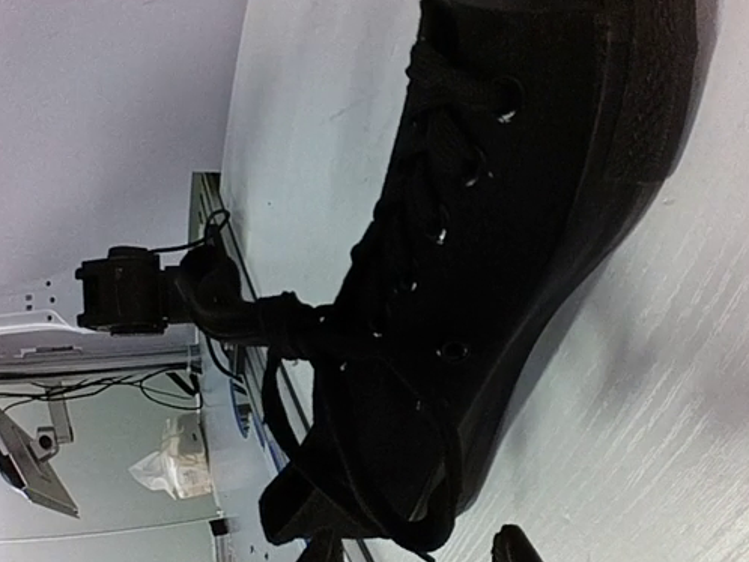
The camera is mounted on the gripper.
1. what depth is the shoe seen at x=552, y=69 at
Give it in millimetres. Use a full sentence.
The range from the camera to the shoe seen at x=552, y=69 is 95 mm.
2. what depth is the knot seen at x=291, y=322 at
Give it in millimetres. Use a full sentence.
The range from the camera to the knot seen at x=291, y=322 is 133 mm.
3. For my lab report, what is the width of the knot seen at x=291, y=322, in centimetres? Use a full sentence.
To grasp the knot seen at x=291, y=322, the gripper must open about 1.7 cm.
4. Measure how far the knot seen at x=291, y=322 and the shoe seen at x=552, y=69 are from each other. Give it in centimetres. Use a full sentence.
The distance of the knot seen at x=291, y=322 from the shoe seen at x=552, y=69 is about 8.9 cm.
